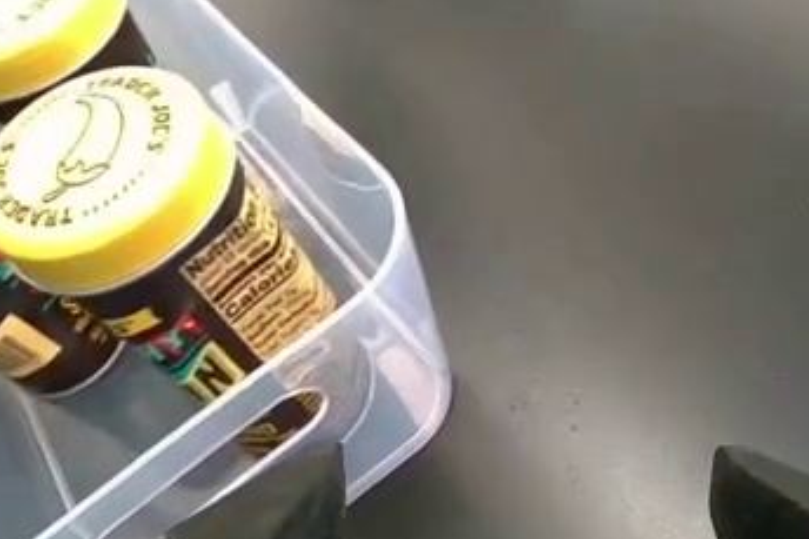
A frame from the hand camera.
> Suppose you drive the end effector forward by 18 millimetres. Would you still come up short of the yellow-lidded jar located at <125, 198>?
Yes.
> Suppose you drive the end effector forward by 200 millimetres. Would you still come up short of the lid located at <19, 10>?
No.
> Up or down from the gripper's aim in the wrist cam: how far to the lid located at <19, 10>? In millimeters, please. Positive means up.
+67
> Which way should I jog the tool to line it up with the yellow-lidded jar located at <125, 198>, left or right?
left
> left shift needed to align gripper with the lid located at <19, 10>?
Yes.
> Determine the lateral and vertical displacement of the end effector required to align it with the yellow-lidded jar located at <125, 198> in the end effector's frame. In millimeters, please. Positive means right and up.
-72, +32
